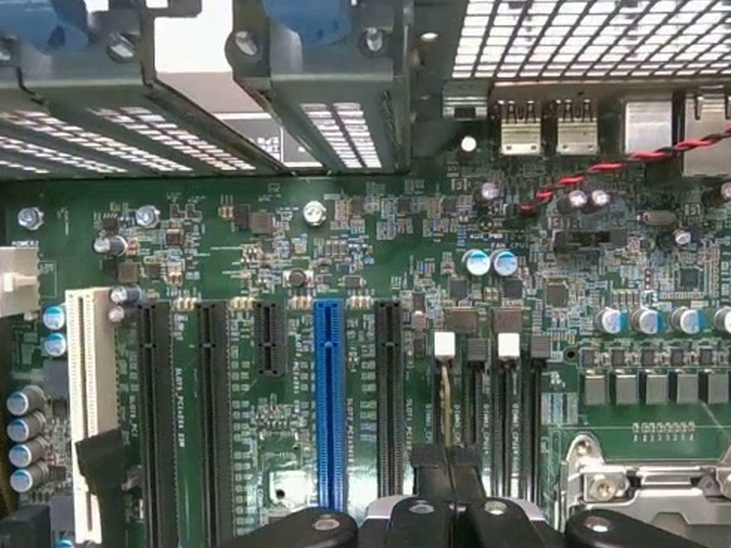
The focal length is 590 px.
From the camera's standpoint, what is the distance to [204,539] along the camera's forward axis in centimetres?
21.1

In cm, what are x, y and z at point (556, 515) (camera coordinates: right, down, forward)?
(6.7, 8.5, 20.0)

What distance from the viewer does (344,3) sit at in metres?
0.085

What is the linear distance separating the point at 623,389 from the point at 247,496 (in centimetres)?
13.7

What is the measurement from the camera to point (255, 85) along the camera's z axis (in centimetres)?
10.1

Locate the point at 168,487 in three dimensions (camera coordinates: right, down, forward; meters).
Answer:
(-0.070, 0.076, 0.212)

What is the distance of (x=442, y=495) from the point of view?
0.121 meters

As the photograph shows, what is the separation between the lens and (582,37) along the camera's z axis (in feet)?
0.433

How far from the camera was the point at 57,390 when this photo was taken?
0.691 feet

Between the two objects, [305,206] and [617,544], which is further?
[305,206]

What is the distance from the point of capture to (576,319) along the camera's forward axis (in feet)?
0.654

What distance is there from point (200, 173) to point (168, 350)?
0.063m

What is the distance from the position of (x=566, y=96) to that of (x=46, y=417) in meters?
0.208

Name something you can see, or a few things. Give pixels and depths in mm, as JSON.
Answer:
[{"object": "metal processor socket", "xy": [664, 475], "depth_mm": 195}]

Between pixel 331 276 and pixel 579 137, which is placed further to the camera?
pixel 331 276

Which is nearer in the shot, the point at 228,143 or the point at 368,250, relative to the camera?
the point at 228,143

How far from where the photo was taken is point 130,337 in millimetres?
213

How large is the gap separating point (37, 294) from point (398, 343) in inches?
5.08
